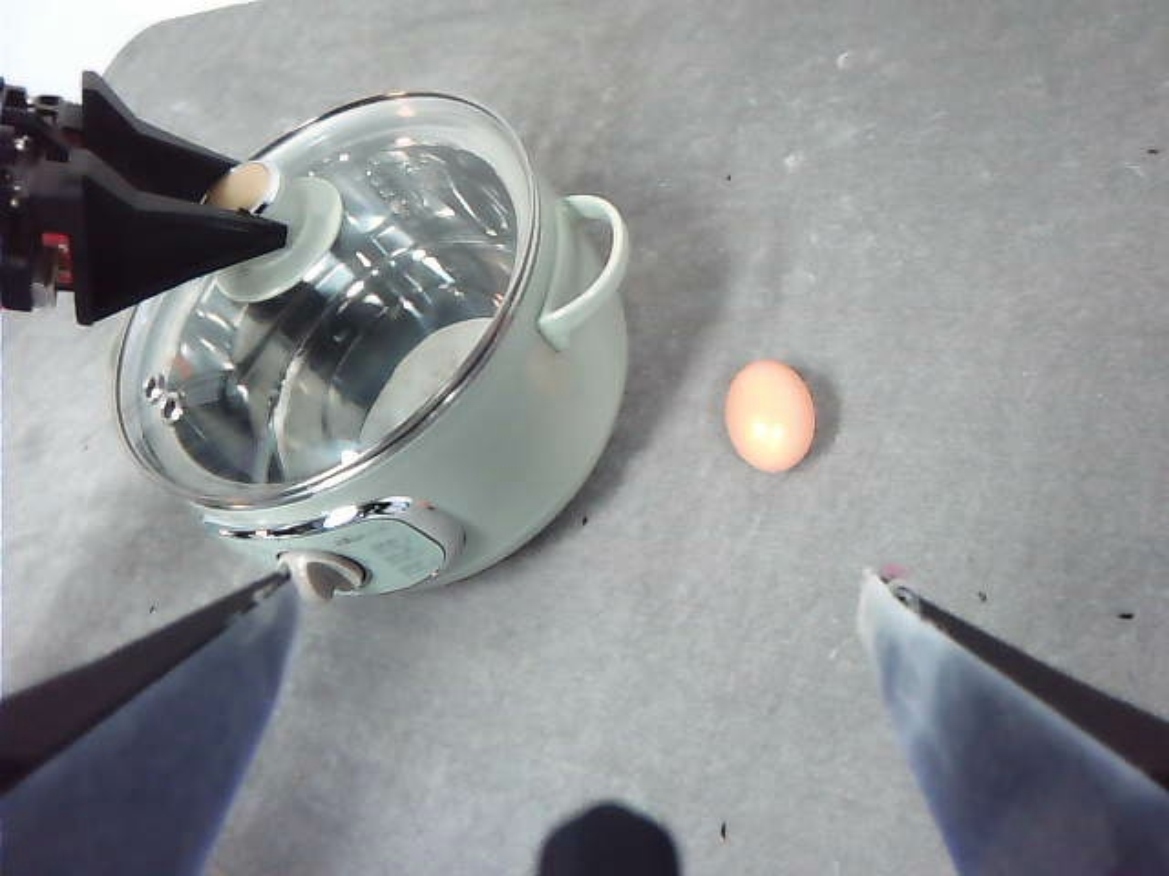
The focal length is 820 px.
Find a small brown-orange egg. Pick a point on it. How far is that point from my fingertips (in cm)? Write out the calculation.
Where the fingertips would meet: pixel (598, 594), depth ≈ 13.4 cm
Small brown-orange egg: pixel (769, 400), depth ≈ 39.3 cm
Forward = object depth − fingertip depth = 39.3 − 13.4 = 25.9 cm
Right of the fingertips ≈ 8.2 cm
Down from the fingertips ≈ -4.3 cm
Total distance = √(forward² + right² + down²) = √(25.9² + 8.2² + (-4.3)²) = 27.5 cm
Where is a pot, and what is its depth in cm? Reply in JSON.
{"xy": [379, 400], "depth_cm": 51.0}
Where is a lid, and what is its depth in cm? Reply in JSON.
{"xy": [262, 391], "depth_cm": 47.0}
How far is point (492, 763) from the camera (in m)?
0.401
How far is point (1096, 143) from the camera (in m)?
0.429
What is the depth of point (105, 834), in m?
0.083
